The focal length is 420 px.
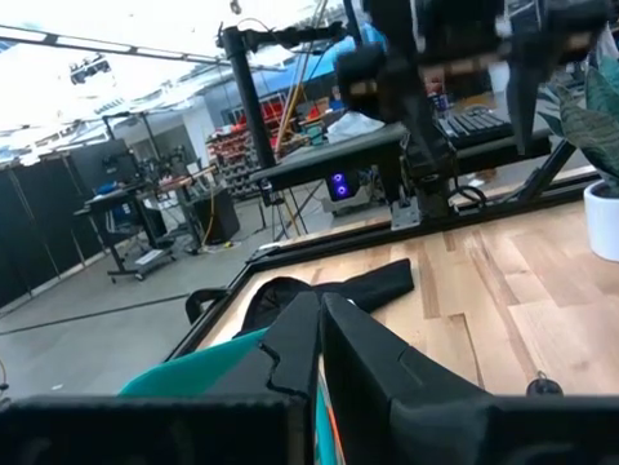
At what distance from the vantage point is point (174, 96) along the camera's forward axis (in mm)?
5108

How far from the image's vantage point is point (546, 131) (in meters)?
0.91

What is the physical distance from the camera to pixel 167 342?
8.348ft

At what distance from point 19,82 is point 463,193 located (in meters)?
5.46

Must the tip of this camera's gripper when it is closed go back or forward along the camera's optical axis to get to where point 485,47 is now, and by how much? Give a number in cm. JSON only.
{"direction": "forward", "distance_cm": 20.2}

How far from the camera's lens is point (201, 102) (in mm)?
5117

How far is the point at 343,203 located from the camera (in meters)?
3.65

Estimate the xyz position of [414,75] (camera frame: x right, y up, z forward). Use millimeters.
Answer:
(75, 113, 307)

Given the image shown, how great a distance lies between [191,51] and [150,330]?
3.65m

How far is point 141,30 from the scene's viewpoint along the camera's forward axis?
449.3 cm

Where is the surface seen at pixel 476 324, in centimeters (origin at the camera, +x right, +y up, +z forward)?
(18.5, -10.3, 47.5)

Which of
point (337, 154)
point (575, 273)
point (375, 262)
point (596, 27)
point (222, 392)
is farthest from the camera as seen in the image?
point (337, 154)

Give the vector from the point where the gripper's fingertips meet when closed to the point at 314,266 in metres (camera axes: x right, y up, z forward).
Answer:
(0.005, -0.044, 0.678)

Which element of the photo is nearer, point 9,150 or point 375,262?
point 375,262

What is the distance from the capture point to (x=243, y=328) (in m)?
0.57

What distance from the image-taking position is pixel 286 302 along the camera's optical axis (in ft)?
1.95

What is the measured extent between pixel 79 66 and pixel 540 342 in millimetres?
5770

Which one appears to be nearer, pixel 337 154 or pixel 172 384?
pixel 172 384

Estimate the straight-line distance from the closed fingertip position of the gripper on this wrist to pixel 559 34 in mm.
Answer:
280

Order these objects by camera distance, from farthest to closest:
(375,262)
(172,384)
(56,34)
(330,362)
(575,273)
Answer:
1. (56,34)
2. (375,262)
3. (575,273)
4. (172,384)
5. (330,362)

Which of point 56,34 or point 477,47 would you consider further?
point 56,34

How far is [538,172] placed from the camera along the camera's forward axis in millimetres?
747

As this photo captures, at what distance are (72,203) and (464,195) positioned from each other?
517.3 cm

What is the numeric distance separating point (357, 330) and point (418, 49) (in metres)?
0.29

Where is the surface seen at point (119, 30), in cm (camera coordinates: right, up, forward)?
(-205.1, 217.4, 435.4)

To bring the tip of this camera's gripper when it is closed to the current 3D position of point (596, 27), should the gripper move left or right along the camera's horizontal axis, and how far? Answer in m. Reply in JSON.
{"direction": "right", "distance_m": 0.185}

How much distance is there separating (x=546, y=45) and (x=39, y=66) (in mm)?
5759
